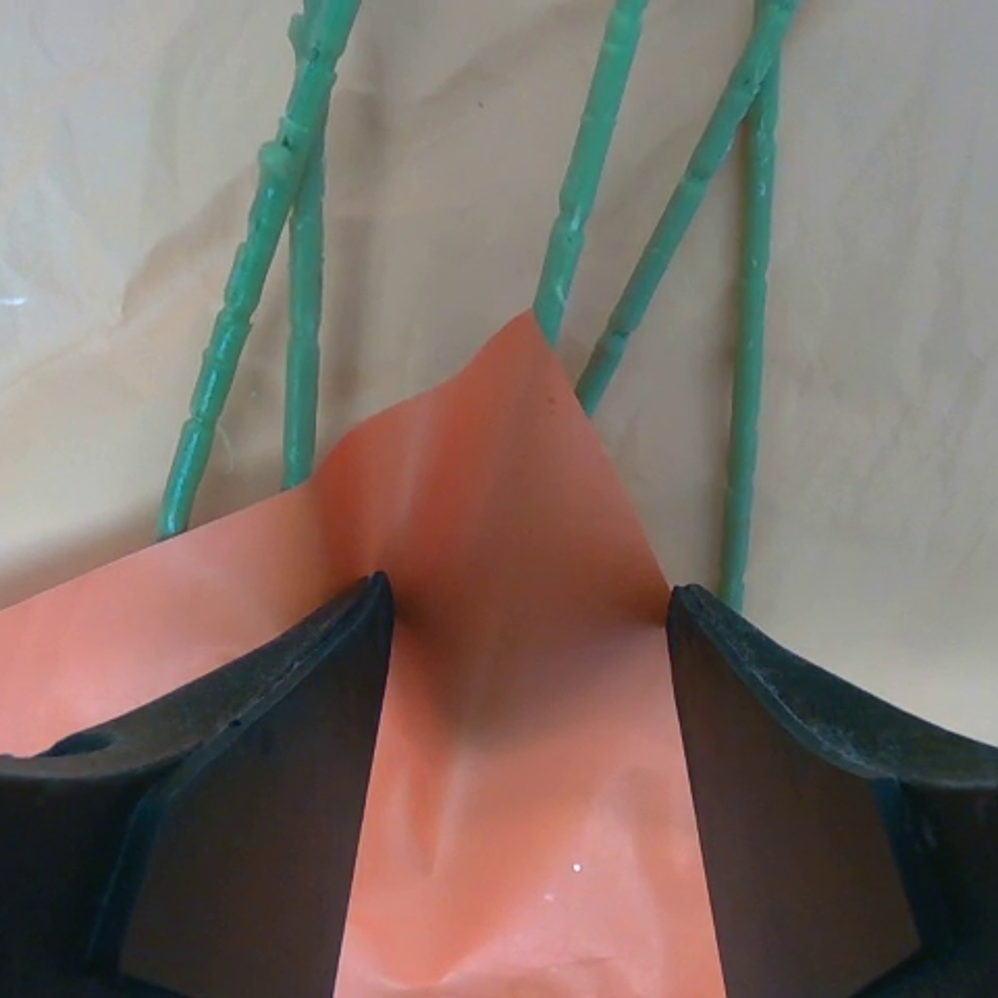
how much distance between gripper fingers and the thin green stem at (581, 186)
[centimeters] Just the number.
7.3
From the wrist camera view, how far is the orange paper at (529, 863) from the fingertips in centimeters? Just the number.
5.3
